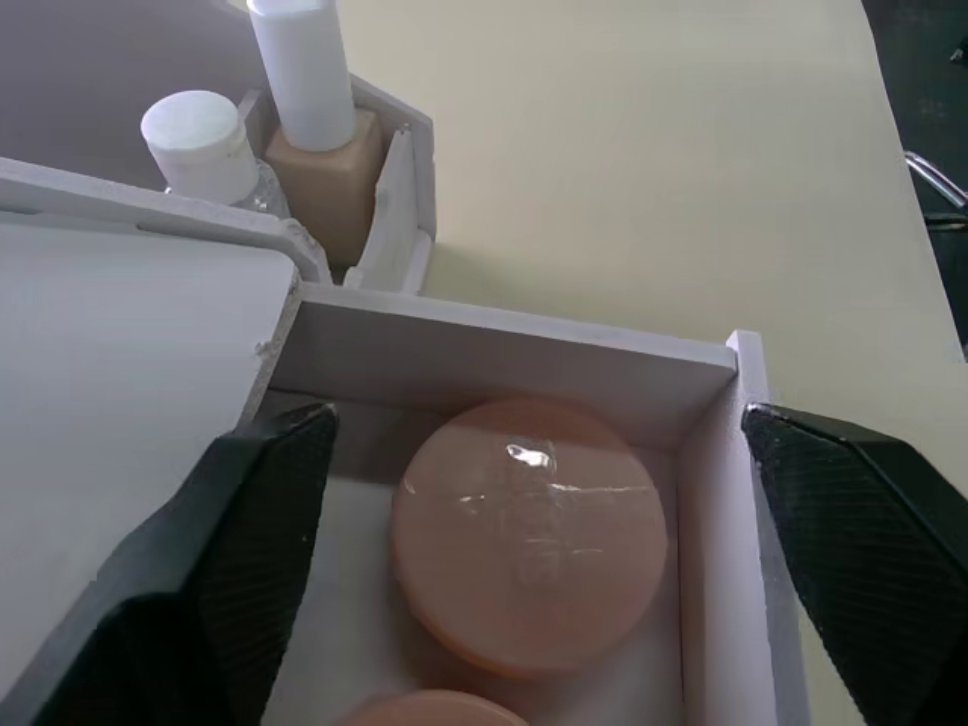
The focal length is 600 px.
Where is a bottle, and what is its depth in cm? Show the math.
Position in the image: (192, 132)
Edge pixels: (169, 182), (250, 146)
Apparent size = sqrt((250 - 169)^2 + (182 - 146)^2) = 89 px
True size: about 2.2 cm
Depth = focal length * true size / apparent size = 600 * 2.2 / 89 = 14.8 cm
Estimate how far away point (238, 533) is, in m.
0.063
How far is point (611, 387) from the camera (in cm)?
12.5
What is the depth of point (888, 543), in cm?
6.6
